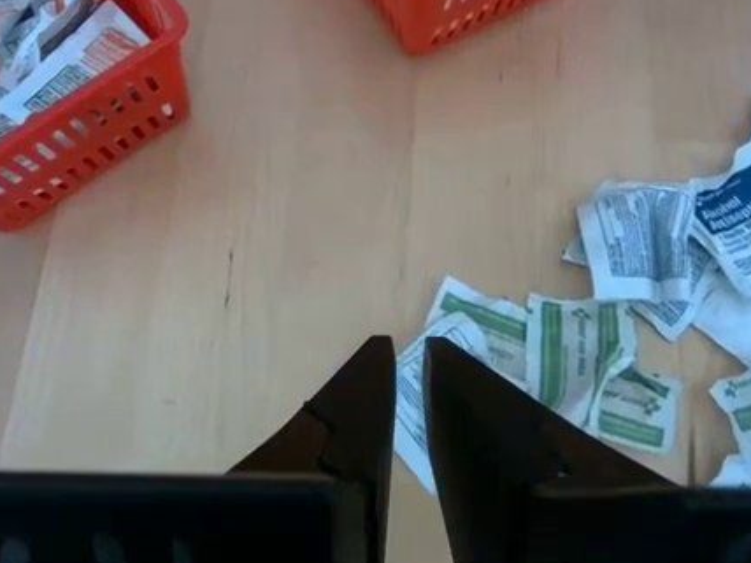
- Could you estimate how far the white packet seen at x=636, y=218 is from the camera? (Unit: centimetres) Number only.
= 21.0
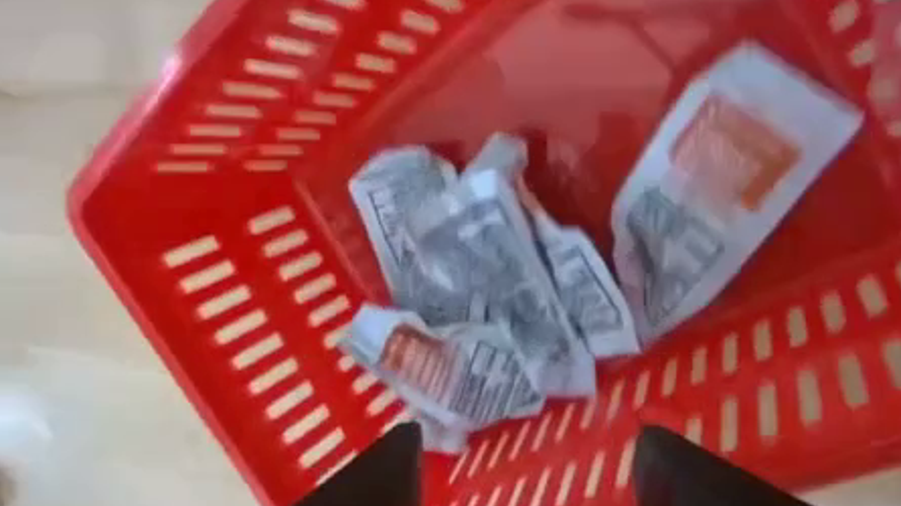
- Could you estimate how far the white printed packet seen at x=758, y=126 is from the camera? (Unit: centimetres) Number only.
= 13.2
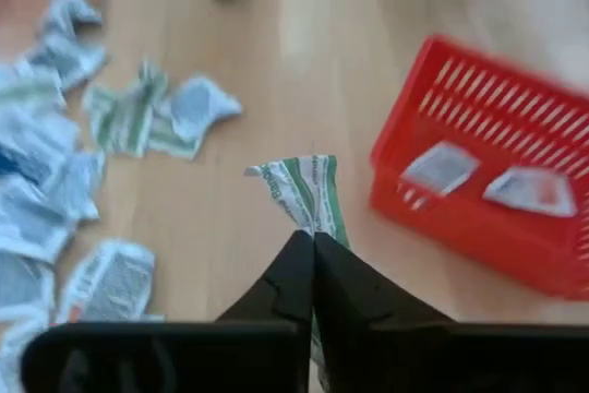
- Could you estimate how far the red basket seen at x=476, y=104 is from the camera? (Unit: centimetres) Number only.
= 23.9
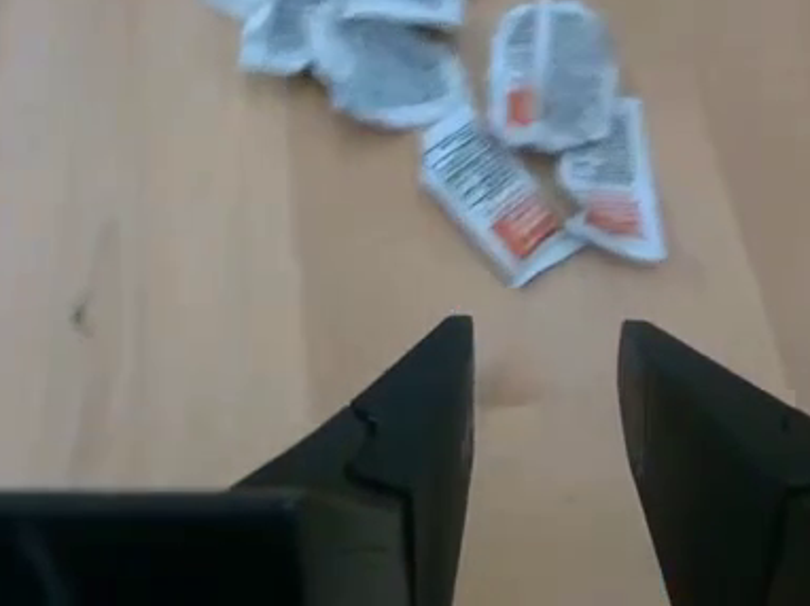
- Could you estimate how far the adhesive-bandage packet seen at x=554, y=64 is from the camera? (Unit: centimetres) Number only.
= 22.5
